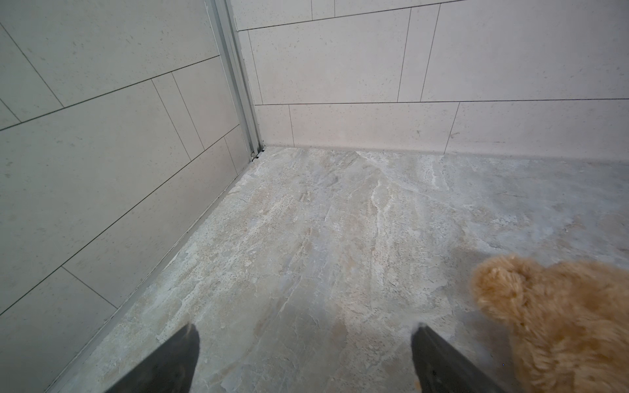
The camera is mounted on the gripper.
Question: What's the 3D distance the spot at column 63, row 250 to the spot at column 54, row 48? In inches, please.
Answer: 7.6 inches.

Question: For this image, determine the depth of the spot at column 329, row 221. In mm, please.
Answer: 298 millimeters.

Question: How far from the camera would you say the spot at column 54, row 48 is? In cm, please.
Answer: 21.9 centimeters.

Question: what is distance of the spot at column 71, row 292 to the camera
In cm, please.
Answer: 24.6 centimeters.

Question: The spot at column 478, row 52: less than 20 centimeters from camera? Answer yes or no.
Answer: No.

